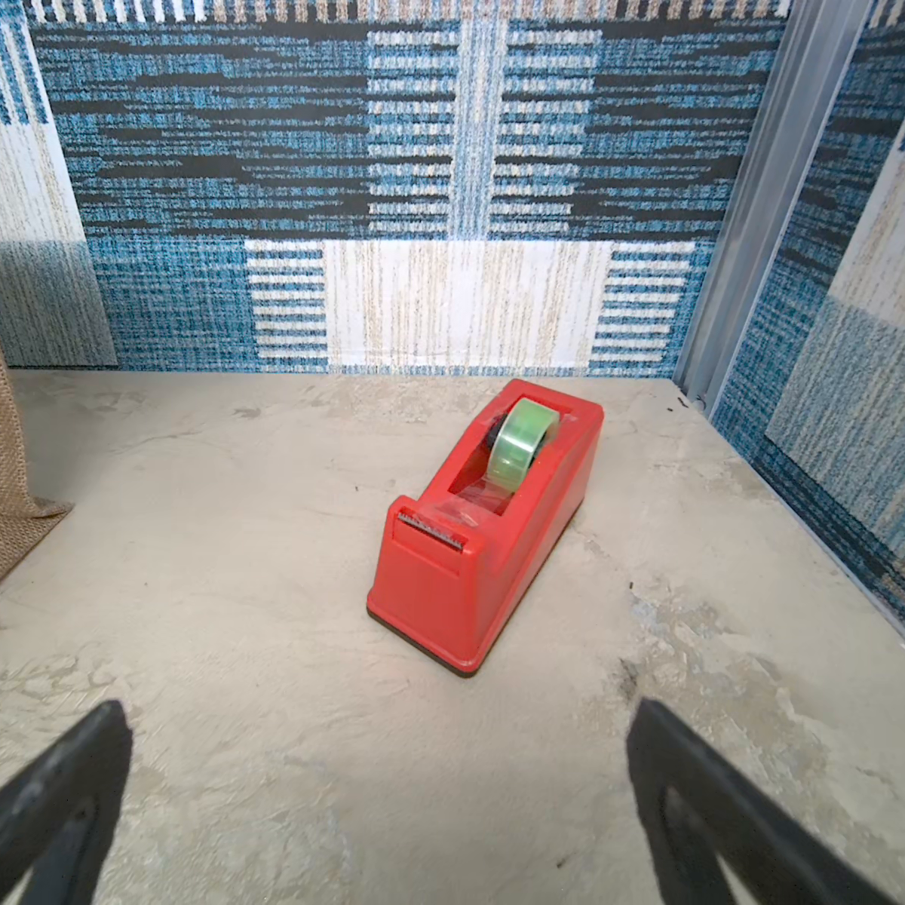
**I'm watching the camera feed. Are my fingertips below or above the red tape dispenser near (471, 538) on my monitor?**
below

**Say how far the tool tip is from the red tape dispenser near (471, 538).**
around 0.118 metres

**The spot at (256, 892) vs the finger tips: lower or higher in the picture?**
lower

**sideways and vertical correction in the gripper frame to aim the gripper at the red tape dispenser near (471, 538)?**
right 0.036 metres and down 0.035 metres

